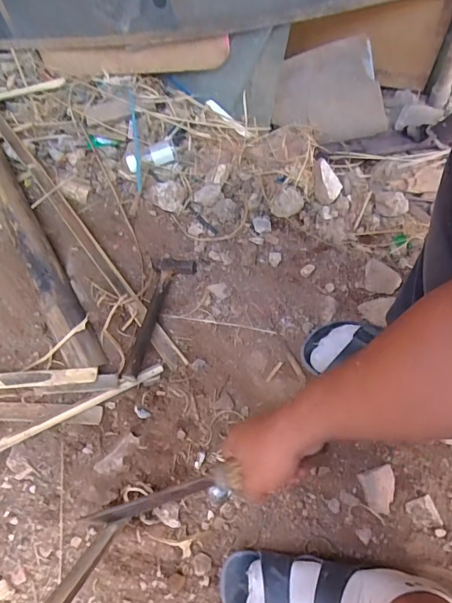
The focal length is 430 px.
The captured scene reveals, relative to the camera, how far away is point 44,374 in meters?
0.665

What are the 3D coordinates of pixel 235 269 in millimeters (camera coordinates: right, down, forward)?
(17, -56, 754)

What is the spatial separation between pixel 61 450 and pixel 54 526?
101 mm

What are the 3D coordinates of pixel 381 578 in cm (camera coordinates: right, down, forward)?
(17.1, 30.5, 47.1)

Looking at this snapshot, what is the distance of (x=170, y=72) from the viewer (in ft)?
2.823

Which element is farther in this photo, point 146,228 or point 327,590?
point 146,228

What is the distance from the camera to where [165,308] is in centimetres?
73.4

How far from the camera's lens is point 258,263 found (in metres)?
0.761

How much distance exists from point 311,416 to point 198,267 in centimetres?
43.9

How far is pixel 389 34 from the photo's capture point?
756 mm

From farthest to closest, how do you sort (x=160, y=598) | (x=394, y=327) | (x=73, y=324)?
(x=73, y=324)
(x=160, y=598)
(x=394, y=327)

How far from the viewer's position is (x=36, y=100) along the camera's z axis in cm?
93.7

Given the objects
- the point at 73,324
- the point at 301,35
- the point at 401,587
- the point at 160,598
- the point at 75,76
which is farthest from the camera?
the point at 75,76

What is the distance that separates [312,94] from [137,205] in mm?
393

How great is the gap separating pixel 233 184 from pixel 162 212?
0.147 m

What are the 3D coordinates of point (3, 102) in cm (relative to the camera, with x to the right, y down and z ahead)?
(-49.7, -44.4, 95.9)

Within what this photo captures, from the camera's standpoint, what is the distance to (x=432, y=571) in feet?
1.774

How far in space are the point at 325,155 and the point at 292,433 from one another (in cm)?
56.1

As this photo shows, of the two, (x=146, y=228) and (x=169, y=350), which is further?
(x=146, y=228)

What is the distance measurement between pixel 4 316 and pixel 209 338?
0.364 m

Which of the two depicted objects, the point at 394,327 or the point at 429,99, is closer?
the point at 394,327

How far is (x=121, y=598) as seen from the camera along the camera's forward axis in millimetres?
547

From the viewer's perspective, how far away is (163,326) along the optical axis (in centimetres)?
71.6
